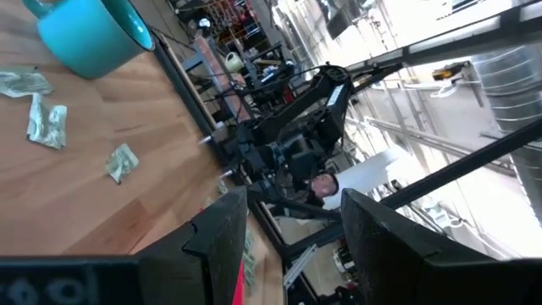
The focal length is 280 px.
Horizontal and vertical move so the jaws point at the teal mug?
left: 23.0 centimeters, then up: 8.1 centimeters
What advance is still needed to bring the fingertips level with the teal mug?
26.8 centimeters
